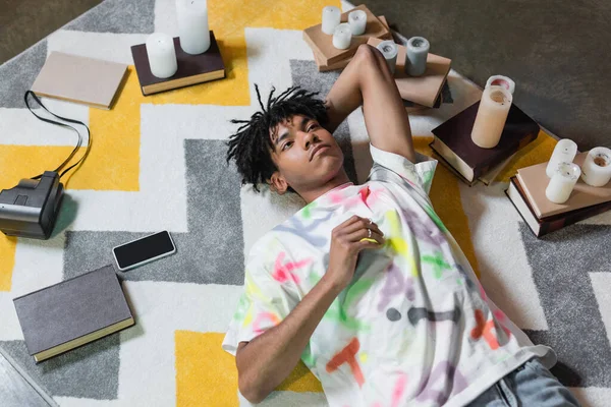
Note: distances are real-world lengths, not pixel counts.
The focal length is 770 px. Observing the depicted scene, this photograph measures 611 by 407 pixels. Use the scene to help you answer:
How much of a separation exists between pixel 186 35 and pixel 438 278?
1090 mm

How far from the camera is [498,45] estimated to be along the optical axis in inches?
86.6

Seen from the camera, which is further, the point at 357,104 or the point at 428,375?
the point at 357,104

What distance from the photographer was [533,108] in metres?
2.24

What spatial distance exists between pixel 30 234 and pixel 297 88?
0.78 meters

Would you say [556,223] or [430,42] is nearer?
[556,223]

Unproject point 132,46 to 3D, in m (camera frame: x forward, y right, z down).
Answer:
(2.33, -0.52, -0.48)

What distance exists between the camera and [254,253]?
174cm

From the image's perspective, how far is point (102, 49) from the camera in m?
2.38

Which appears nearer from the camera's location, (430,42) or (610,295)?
(610,295)

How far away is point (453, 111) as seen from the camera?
2.30 metres

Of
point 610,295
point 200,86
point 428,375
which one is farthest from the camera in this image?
point 200,86

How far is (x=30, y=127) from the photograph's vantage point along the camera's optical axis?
2.19m

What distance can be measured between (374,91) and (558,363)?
80 cm

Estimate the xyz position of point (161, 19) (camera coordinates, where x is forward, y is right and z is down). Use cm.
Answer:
(246, -46, -59)

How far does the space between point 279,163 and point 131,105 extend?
0.63m

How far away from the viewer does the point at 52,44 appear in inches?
93.7

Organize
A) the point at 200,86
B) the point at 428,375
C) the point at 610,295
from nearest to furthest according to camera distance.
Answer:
the point at 428,375 → the point at 610,295 → the point at 200,86

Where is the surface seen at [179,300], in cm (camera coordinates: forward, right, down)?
(189, -31, 24)

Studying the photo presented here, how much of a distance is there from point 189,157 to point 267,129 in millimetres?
371

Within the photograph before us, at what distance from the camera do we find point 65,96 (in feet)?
7.35

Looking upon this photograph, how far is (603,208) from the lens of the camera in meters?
2.06

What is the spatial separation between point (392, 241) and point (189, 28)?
962 mm
